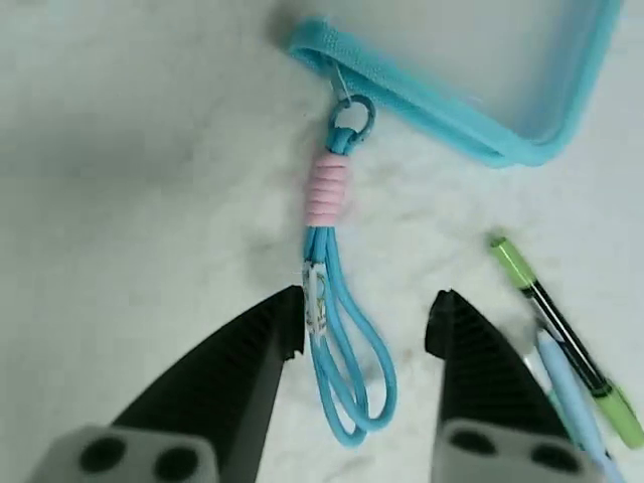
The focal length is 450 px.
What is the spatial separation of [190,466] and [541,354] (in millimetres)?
216

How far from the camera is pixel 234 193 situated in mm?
206

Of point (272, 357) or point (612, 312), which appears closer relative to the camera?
point (272, 357)

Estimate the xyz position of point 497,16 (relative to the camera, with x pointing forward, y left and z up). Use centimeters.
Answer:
(23.3, -8.4, 11.5)

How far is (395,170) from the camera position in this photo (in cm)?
22.2

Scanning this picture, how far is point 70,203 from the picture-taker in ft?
0.62

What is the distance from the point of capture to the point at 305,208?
0.21 meters

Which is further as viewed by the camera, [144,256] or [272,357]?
[144,256]

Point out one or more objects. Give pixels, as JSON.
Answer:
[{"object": "small ring", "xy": [352, 115]}]

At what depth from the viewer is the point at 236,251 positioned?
0.21 meters

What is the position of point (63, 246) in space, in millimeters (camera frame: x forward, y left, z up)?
(191, 113, -2)

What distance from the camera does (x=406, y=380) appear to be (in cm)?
22.8

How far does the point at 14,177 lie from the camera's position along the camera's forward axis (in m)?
0.19

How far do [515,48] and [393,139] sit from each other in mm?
83

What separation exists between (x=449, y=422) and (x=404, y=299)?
0.471 feet

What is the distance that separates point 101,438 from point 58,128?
15.7 centimetres

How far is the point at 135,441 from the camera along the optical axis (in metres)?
0.08
